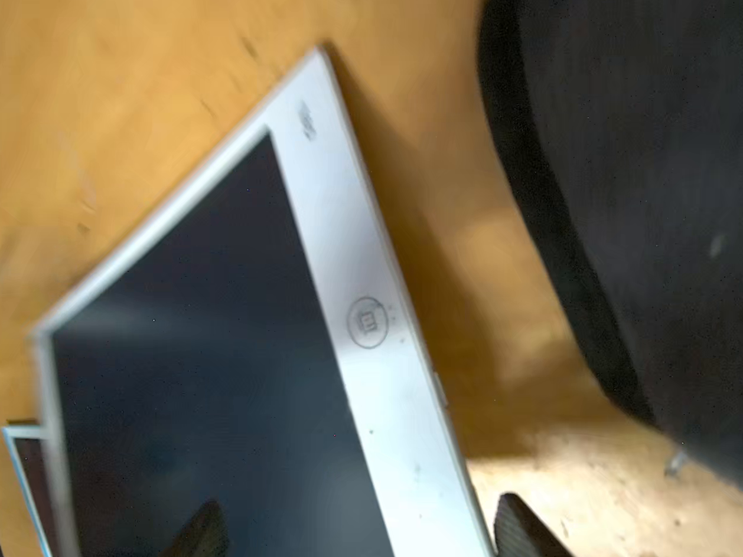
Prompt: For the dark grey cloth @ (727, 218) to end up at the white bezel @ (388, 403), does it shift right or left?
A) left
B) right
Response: A)

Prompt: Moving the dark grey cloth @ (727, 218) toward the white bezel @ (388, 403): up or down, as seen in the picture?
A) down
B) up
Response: A)

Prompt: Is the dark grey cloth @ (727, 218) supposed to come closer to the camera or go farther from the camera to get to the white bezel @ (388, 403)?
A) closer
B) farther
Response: B)

